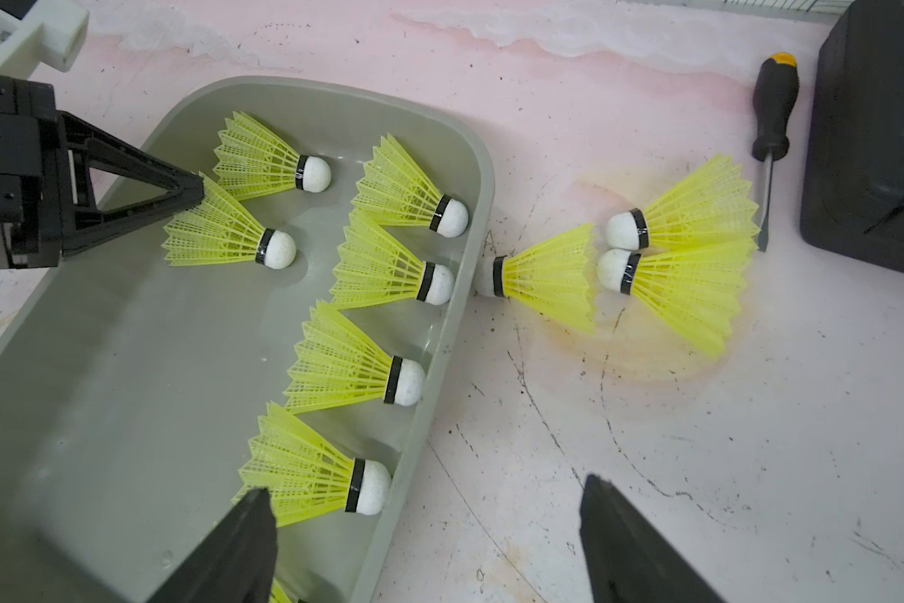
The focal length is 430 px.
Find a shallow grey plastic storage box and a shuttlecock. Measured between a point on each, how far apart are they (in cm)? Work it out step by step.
Shallow grey plastic storage box: pixel (71, 482), depth ≈ 27.4 cm
Shuttlecock: pixel (398, 198), depth ≈ 28.9 cm
Gap in the image plane ≈ 27.1 cm
Depth gap = 28.9 - 27.4 = 1.5 cm
Distance = sqrt(gap in the image plane^2 + depth gap^2) = sqrt(27.1^2 + 1.5^2) = 27.1 cm
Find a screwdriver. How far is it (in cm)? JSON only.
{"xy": [775, 92], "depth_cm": 31.3}
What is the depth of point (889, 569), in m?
0.211
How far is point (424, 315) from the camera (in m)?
0.289
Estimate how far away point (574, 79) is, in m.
0.369
